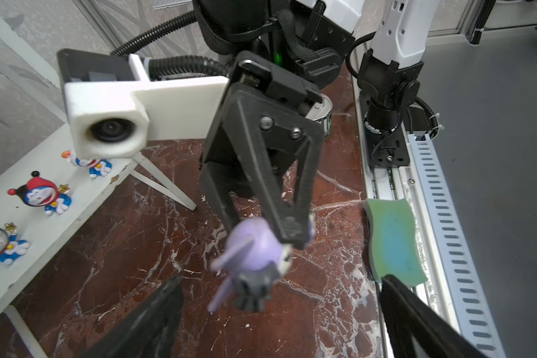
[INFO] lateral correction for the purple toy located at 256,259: left
